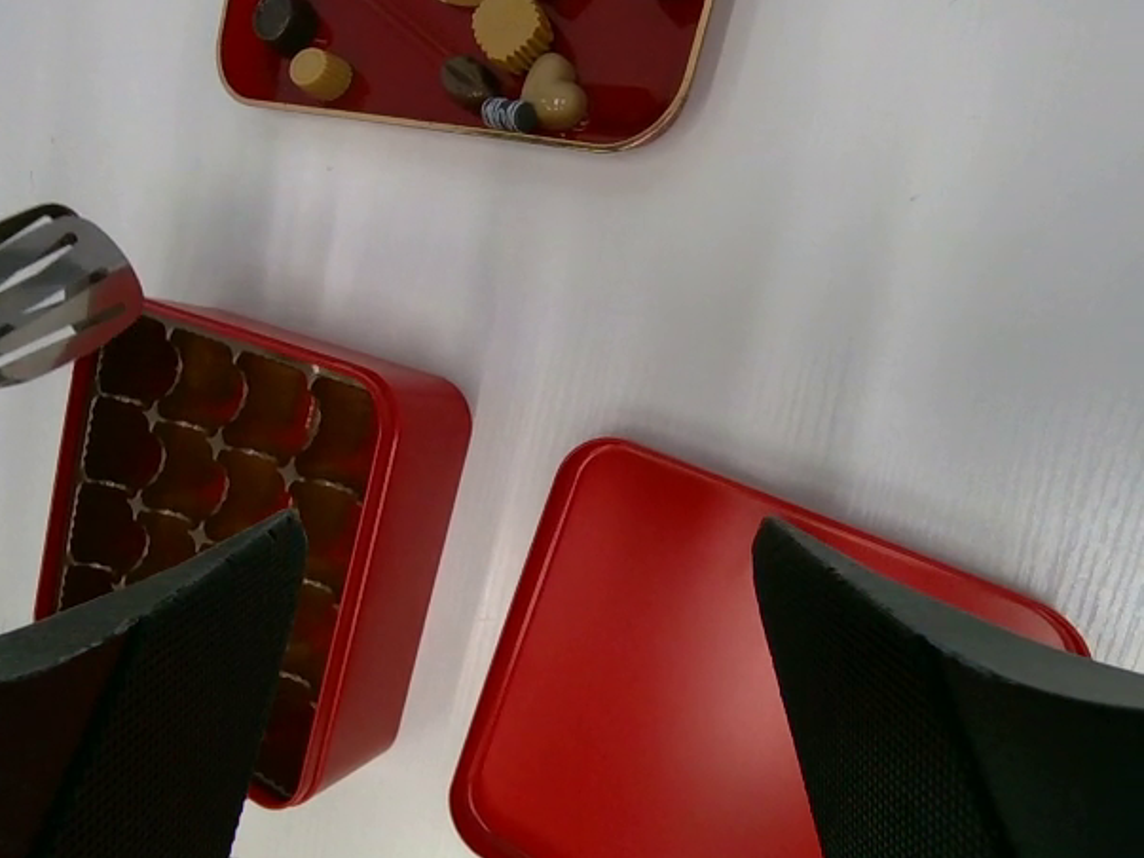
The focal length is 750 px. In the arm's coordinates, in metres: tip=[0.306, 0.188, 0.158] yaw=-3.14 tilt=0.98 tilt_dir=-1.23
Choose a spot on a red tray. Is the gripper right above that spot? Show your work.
Red tray: pixel (627, 767)
Going straight down, the gripper lands at: (701, 501)
Gap right in the image ~ -0.030 m
Gap up in the image ~ -0.106 m
Image right, in the arm's axes = (cos(yaw), sin(yaw)) = (cos(-3.14), sin(-3.14)) = (-1.000, -0.002)
Image up, in the arm's axes = (-sin(yaw), cos(yaw)) = (0.002, -1.000)
Move = gap right * image right + gap up * image up = -0.030 * (-1.000, -0.002) + (-0.106) * (0.002, -1.000) = (0.030, 0.106) m
New position = tip + move = (0.306, 0.188) + (0.030, 0.106) = (0.336, 0.294) m
Length of the move = sqrt(0.030**2 + 0.106**2) = 0.110 m
Lined up (within 0.02 m)? 0.110 >= 0.02, so no
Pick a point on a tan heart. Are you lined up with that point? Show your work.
Tan heart: pixel (560, 101)
Going straight down, the gripper lands at: (701, 501)
Gap right in the image ~ -0.050 m
Gap up in the image ~ 0.154 m
Image right, in the arm's axes = (cos(yaw), sin(yaw)) = (cos(-3.14), sin(-3.14)) = (-1.000, -0.002)
Image up, in the arm's axes = (-sin(yaw), cos(yaw)) = (0.002, -1.000)
Move = gap right * image right + gap up * image up = -0.050 * (-1.000, -0.002) + 0.154 * (0.002, -1.000) = (0.050, -0.154) m
New position = tip + move = (0.306, 0.188) + (0.050, -0.154) = (0.356, 0.034) m
Length of the move = sqrt(0.050**2 + (-0.154)**2) = 0.162 m
Lined up (within 0.02 m)? 0.162 >= 0.02, so no
